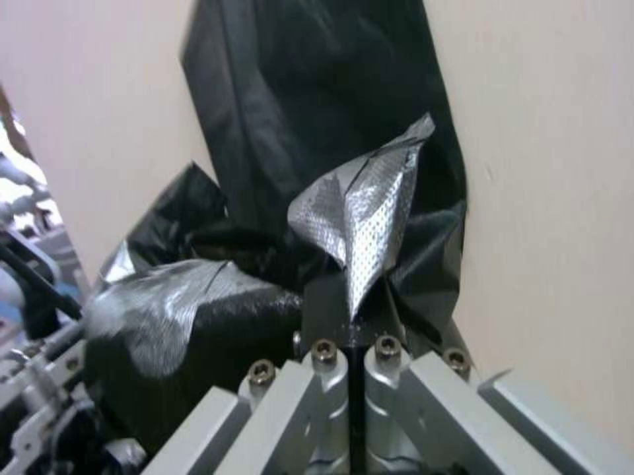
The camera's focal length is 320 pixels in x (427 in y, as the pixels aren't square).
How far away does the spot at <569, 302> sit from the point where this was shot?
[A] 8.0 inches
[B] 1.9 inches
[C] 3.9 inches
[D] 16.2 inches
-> D
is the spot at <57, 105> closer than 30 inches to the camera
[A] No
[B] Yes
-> B
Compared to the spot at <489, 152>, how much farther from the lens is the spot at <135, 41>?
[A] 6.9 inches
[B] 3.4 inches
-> B
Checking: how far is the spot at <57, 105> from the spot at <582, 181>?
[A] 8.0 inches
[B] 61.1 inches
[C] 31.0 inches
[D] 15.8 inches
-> C
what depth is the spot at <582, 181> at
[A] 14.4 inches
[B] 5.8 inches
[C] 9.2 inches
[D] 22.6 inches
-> A
